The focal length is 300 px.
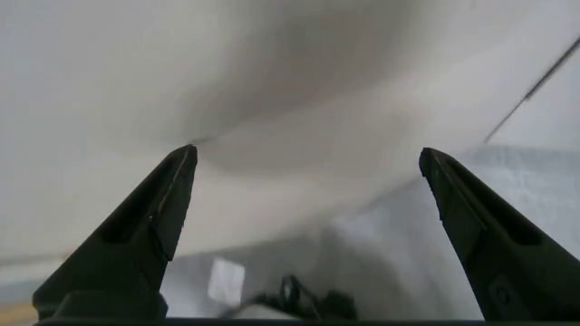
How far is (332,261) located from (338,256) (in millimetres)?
19

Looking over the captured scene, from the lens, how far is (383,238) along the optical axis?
25.62 inches

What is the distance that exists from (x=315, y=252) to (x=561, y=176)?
51.0 cm

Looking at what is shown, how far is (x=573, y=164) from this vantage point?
1.772ft

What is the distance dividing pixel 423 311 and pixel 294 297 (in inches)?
11.20

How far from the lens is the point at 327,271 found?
0.687 m

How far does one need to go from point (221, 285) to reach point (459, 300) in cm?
56.9

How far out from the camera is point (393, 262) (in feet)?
2.082

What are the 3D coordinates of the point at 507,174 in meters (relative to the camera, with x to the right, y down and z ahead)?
(0.433, 0.025, 0.578)

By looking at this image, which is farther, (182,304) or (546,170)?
(182,304)

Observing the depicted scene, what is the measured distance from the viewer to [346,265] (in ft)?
2.203

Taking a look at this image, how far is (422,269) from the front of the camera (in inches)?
24.01

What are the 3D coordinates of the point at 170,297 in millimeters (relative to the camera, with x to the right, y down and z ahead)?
(-339, 392, 846)

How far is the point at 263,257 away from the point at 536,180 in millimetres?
614

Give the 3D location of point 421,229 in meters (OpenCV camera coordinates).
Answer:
(0.284, 0.144, 0.624)

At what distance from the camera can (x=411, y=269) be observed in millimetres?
618

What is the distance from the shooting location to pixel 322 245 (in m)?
0.702

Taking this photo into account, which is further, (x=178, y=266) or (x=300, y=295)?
(x=178, y=266)

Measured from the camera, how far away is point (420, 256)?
616 millimetres

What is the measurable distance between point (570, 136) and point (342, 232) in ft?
1.437
